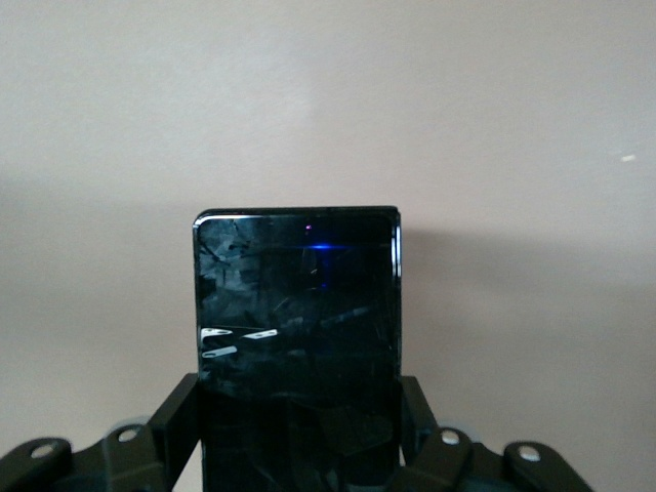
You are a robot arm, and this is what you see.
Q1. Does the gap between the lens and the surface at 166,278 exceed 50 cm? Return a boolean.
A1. false

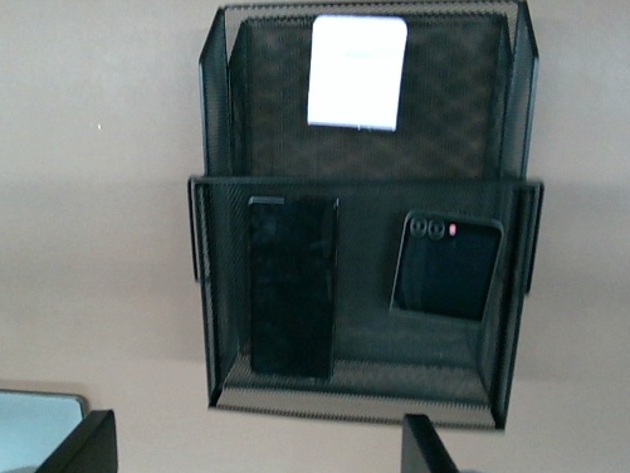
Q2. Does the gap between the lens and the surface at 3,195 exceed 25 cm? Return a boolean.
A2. true

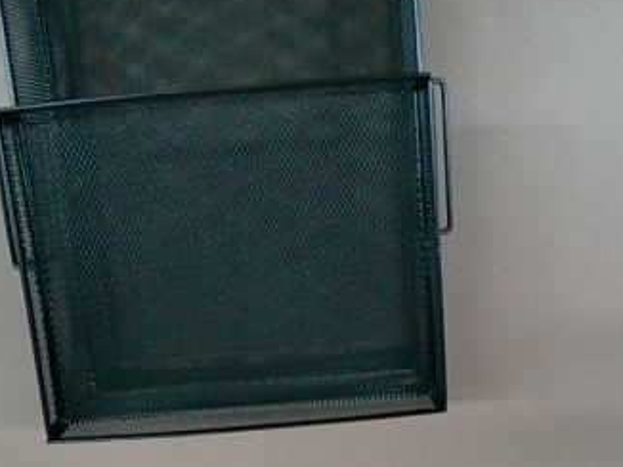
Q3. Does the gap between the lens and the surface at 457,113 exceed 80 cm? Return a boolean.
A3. false

